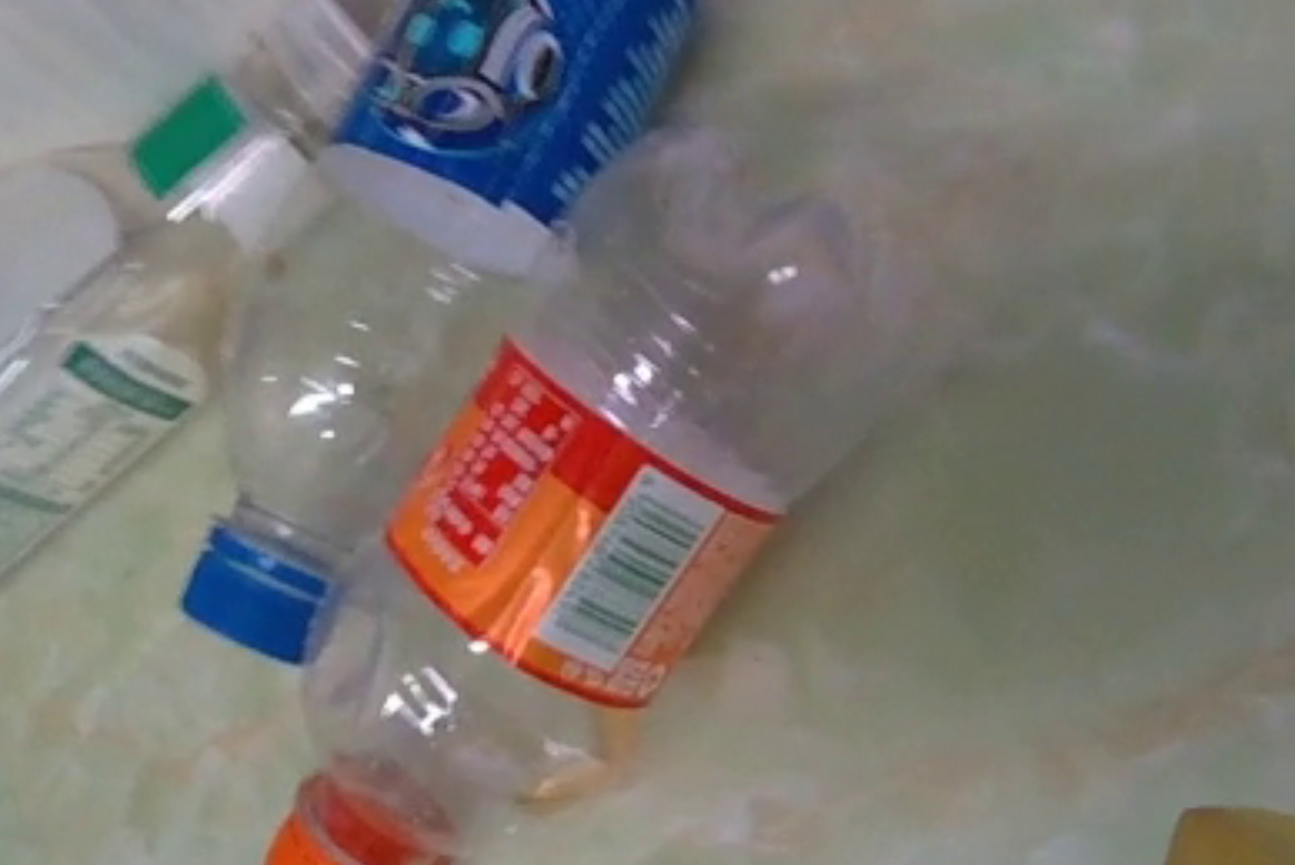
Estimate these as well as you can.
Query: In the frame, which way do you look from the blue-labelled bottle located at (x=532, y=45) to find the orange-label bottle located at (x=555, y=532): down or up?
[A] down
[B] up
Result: A
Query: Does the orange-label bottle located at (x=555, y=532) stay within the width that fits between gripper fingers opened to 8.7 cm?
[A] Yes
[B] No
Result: A
